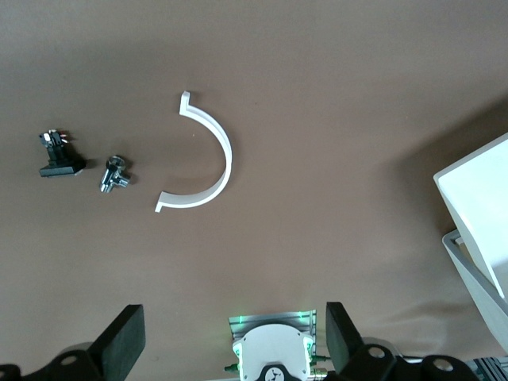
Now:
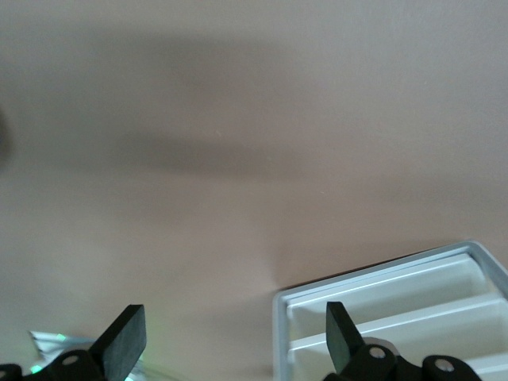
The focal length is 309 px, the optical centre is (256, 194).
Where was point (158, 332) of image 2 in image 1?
[335, 295]
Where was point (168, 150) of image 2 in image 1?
[366, 138]
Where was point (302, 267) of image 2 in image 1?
hidden
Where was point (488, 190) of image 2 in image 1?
out of view
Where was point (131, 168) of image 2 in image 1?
[334, 159]
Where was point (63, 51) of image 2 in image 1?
[294, 80]
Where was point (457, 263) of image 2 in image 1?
out of view
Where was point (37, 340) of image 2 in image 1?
[231, 324]
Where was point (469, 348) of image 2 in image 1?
out of view
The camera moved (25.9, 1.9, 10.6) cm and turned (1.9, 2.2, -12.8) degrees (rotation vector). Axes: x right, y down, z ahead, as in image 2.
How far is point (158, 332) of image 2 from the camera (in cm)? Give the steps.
Match in image 1: (335, 295)
Lens distortion: small
Without the rotation = (335, 295) rotated by (-1.9, -2.2, 12.8) degrees = (298, 319)
Disparity in x = 298 - 158 = 140 px
Pixels from centre = 298 - 256 = 42 px
Depth = (focal length * move right - pixels from centre * move ahead) / disparity = (309 * 25.9 - 42 * 10.6) / 140 = (8003.1 - 445.2) / 140 = 7557.9 / 140 = 54.0 cm
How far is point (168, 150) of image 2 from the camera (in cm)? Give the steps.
Match in image 1: (366, 138)
Lens distortion: small
Without the rotation = (366, 138) rotated by (-1.9, -2.2, 12.8) degrees = (361, 173)
Disparity in x = 361 - 168 = 193 px
Pixels from centre = 361 - 256 = 105 px
Depth = (focal length * move right - pixels from centre * move ahead) / disparity = (309 * 25.9 - 105 * 10.6) / 193 = (8003.1 - 1113) / 193 = 6890.1 / 193 = 35.7 cm
